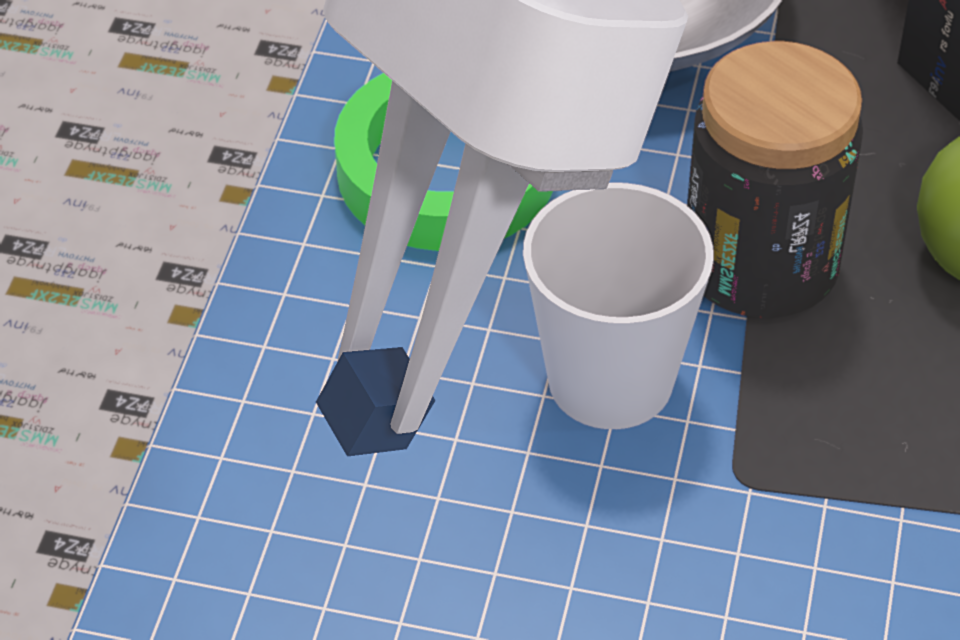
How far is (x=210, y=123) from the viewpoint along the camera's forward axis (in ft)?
7.429

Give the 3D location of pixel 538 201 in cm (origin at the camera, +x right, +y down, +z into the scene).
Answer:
(2.8, -5.6, 105.6)

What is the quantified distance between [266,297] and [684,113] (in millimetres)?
235

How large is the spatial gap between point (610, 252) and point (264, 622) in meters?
0.222

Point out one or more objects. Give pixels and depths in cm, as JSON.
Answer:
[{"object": "jar", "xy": [775, 175], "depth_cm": 94.4}]

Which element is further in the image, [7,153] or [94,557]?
[7,153]

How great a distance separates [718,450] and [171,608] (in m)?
0.246

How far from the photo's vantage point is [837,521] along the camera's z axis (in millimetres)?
945

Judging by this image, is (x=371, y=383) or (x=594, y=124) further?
(x=371, y=383)

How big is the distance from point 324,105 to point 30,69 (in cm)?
127.7

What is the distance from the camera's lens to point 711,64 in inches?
44.54

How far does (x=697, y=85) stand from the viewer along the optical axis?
44.14 inches

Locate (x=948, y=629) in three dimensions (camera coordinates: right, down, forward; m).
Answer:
(0.192, 0.127, 0.910)

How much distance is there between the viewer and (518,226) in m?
1.055

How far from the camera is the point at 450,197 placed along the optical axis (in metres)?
1.038

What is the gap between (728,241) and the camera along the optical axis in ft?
3.217

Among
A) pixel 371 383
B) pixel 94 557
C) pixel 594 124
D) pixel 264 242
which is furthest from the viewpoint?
pixel 94 557

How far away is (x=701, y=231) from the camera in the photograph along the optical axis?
938mm
